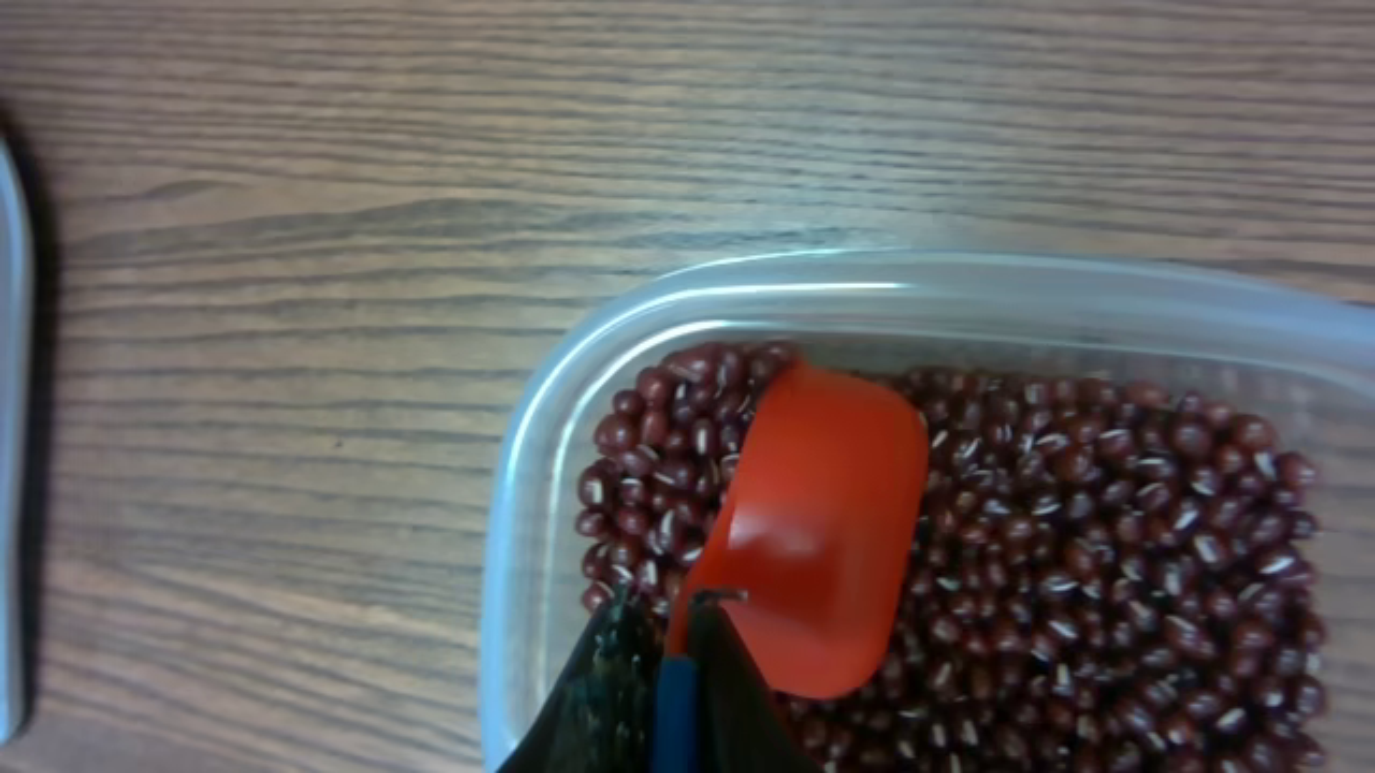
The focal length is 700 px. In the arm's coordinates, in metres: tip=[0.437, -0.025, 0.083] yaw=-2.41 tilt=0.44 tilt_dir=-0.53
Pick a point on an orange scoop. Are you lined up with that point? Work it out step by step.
Orange scoop: pixel (808, 540)
Where the gripper would land: (732, 515)
Offset right in the picture: about 0.018 m
Offset up in the picture: about 0.008 m (measured parallel to the ground, though from here the point appears below the landing spot)
Picture right, in the arm's axes = (cos(yaw), sin(yaw)) = (cos(-2.41), sin(-2.41)) = (-0.744, -0.668)
Picture up, in the arm's axes = (-sin(yaw), cos(yaw)) = (0.668, -0.744)
Move = offset right * picture right + offset up * picture up = 0.018 * (-0.744, -0.668) + 0.008 * (0.668, -0.744) = (-0.008, -0.018) m
New position = tip + move = (0.437, -0.025) + (-0.008, -0.018) = (0.429, -0.043) m
Distance to move = sqrt((-0.008)^2 + (-0.018)^2) = 0.01970 m
Lined up (within 0.02 m)? 0.01970 < 0.02, so yes
